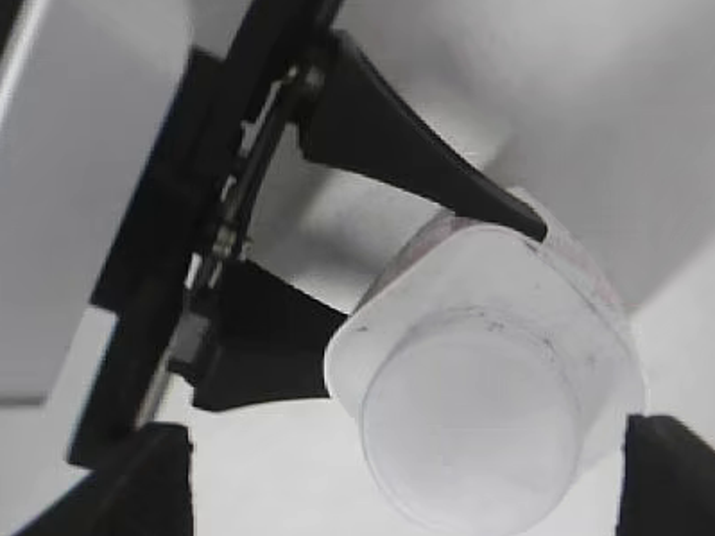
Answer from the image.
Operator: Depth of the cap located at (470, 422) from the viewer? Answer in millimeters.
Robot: 157 millimeters
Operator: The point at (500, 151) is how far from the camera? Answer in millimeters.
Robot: 272 millimeters
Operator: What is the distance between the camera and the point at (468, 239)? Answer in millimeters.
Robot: 182 millimeters
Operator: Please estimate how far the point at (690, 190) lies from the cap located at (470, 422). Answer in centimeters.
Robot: 14.1 centimeters
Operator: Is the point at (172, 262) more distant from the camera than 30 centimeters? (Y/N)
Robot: N
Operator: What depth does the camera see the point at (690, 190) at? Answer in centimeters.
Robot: 26.1 centimeters
